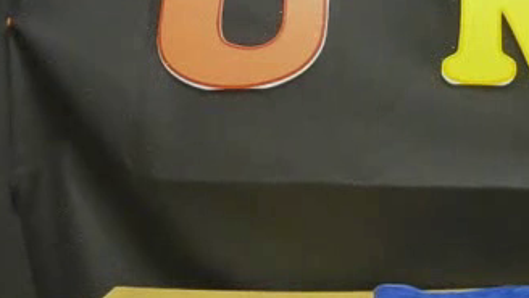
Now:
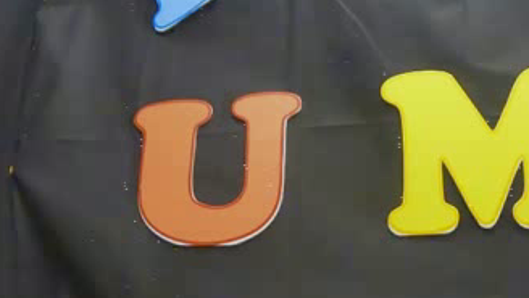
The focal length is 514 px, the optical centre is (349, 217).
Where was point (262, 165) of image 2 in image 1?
[302, 4]
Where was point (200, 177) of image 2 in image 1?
[230, 17]
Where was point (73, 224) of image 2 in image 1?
[80, 76]
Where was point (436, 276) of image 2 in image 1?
[488, 129]
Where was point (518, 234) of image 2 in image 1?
out of view
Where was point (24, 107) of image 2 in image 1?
out of view
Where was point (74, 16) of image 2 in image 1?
out of view
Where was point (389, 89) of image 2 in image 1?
out of view
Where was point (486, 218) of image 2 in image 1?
out of view
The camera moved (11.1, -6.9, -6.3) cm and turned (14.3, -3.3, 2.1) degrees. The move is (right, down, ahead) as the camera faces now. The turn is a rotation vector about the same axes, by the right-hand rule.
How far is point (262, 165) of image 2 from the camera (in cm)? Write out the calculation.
Same point in image 1: (302, 4)
Lens distortion: too large to triangulate
Depth by eye: about 85.1 cm
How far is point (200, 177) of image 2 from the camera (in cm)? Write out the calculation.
Same point in image 1: (230, 17)
Lens distortion: too large to triangulate
Depth by eye: about 86.7 cm
